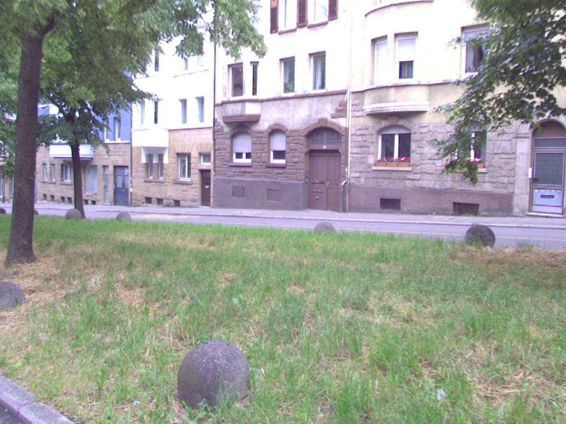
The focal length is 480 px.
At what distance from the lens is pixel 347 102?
20.8m

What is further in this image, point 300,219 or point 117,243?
point 300,219

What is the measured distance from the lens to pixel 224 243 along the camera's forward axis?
31.7 feet

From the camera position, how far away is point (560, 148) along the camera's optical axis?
1601 centimetres

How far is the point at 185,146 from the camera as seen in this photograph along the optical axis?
28547mm

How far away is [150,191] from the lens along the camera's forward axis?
31182 millimetres

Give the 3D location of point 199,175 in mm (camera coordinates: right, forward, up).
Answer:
(-4843, 27906, 2110)

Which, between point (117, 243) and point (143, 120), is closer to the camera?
point (117, 243)

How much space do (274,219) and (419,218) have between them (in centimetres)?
612

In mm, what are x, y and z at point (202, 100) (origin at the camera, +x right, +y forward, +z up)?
(-4696, 27570, 6317)

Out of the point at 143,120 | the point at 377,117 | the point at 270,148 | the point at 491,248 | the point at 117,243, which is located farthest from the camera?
the point at 143,120

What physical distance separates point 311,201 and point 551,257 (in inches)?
646

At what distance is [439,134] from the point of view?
59.9ft

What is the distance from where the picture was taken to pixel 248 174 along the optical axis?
82.3 feet

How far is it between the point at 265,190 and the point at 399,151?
7.34 meters

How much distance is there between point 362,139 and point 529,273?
15368mm

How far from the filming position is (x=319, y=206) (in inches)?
897

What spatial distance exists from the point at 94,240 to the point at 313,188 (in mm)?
13273

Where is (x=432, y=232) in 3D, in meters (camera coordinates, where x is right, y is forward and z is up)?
(4.39, 14.33, -0.57)

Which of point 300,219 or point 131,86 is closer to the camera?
point 131,86

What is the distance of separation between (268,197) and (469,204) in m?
9.99

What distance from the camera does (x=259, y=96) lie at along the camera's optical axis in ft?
79.6

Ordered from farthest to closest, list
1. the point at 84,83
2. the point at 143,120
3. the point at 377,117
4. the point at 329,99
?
the point at 143,120
the point at 329,99
the point at 377,117
the point at 84,83
